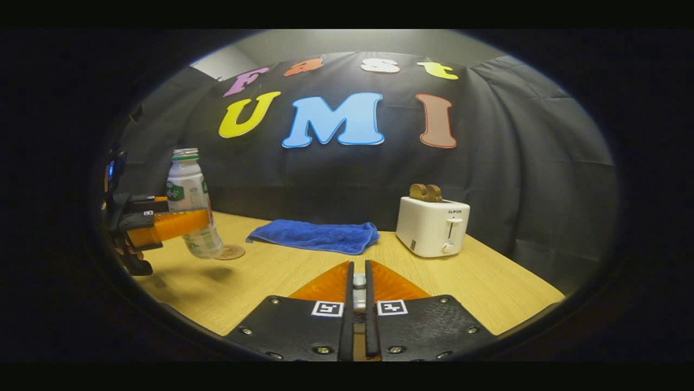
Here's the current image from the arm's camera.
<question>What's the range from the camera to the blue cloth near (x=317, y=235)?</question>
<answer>0.436 meters</answer>
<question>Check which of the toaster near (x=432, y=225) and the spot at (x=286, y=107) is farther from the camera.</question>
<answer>The spot at (x=286, y=107)</answer>
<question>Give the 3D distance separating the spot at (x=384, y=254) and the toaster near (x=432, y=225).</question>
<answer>0.141 meters</answer>
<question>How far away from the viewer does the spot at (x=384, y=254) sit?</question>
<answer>0.393 meters</answer>
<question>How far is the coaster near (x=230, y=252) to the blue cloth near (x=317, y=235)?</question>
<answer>0.232 meters</answer>
